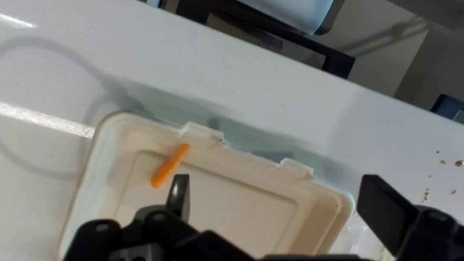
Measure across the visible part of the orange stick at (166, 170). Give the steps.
Actual span ≈ 4.6 cm
Edge pixels: (152, 186), (189, 146)
Span in the image = √((189 − 152)² + (186 − 146)²) = 54 px
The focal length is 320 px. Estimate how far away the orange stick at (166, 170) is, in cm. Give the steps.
Depth = focal length × actual span / span in the image = 320 × 4.6 / 54 = 27.3 cm
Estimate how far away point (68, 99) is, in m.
0.24
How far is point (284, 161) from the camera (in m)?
0.26
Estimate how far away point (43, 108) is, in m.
0.24
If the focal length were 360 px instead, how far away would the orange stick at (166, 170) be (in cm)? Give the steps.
Depth = focal length × actual span / span in the image = 360 × 4.6 / 54 = 30.7 cm
